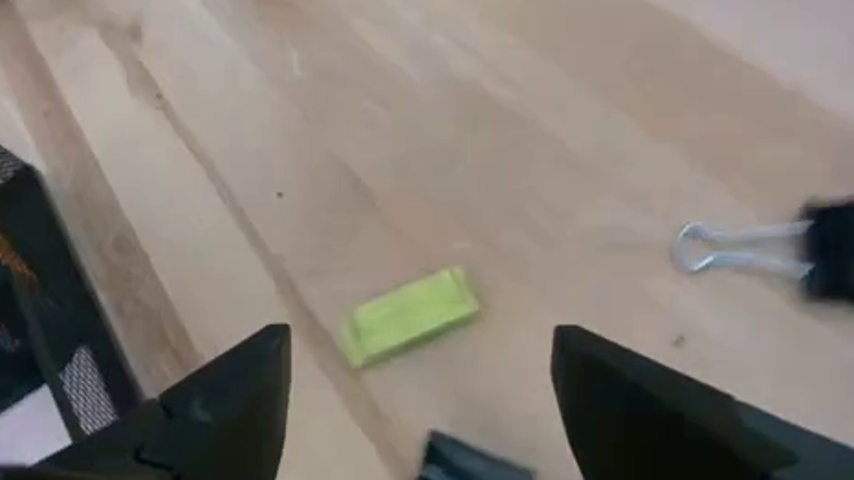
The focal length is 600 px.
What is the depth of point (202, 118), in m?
0.287
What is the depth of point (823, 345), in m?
0.171
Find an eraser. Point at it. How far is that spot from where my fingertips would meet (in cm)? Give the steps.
Where the fingertips would meet: at (421, 349), depth ~ 10.9 cm
Eraser: at (409, 316), depth ~ 20.9 cm
Ahead = object depth - fingertip depth = 20.9 - 10.9 = 10.0 cm
Right of the fingertips ~ 0.5 cm
Down from the fingertips ~ 0.5 cm
Total distance = sqrt(ahead**2 + right**2 + down**2) = sqrt(10.0**2 + 0.5**2 + 0.5**2) = 10.0 cm
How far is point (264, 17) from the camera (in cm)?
30.8
